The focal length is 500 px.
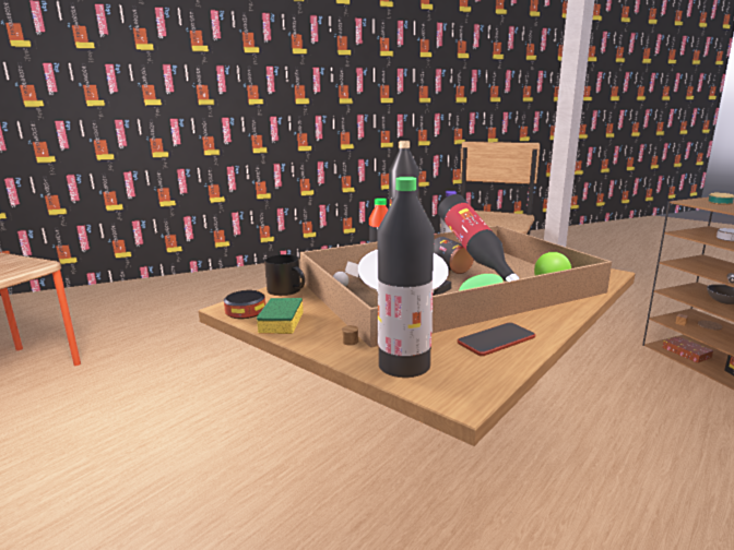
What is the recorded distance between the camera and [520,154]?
2.724 m

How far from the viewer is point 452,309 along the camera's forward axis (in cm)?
96.2

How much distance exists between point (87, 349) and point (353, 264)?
1.749 m

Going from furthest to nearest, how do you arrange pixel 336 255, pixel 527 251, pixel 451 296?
1. pixel 527 251
2. pixel 336 255
3. pixel 451 296

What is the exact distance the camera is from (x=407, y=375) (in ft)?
2.638

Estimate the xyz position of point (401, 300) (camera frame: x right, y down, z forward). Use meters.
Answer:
(0.052, 0.039, 0.763)

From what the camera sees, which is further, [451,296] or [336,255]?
[336,255]

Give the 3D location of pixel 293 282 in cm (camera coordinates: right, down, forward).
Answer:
(-16.9, 1.7, 116.0)

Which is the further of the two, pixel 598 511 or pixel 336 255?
pixel 598 511

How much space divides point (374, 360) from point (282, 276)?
0.376 metres

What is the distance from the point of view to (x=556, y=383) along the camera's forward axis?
198.7cm

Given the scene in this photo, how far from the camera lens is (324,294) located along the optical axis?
1099 mm

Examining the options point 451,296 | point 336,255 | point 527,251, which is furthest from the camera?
point 527,251

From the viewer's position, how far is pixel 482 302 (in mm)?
989

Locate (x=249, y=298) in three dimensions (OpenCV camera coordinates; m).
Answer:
(-0.244, 0.049, 1.052)

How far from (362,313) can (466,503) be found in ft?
2.632

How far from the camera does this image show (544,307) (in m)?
1.067

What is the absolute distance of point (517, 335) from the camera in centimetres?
92.4

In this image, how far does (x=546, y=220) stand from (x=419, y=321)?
2138 millimetres

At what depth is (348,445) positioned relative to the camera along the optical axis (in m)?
1.653

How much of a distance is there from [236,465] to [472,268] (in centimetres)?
95.2

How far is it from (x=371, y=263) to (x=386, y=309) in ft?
1.152
